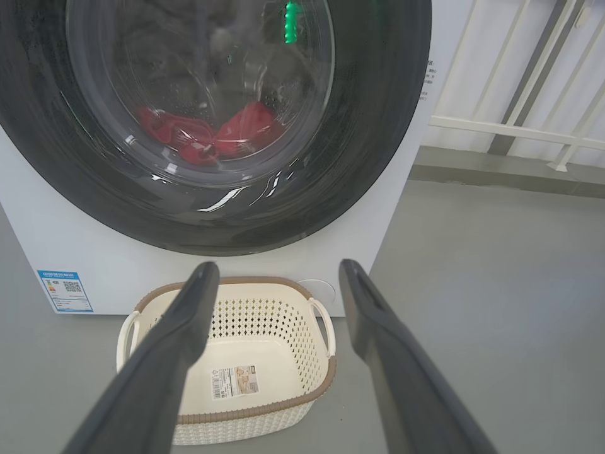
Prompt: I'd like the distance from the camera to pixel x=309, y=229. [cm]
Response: 42 centimetres

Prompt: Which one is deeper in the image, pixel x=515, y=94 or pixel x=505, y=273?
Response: pixel x=515, y=94

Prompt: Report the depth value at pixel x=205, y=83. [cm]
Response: 42 centimetres

